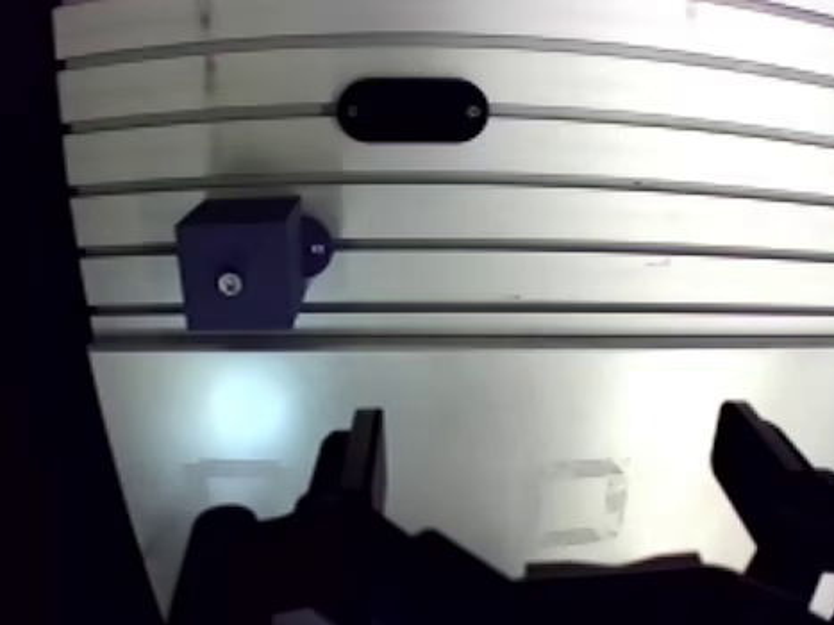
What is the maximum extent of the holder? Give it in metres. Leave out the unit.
0.110

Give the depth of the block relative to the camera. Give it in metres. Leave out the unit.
0.432

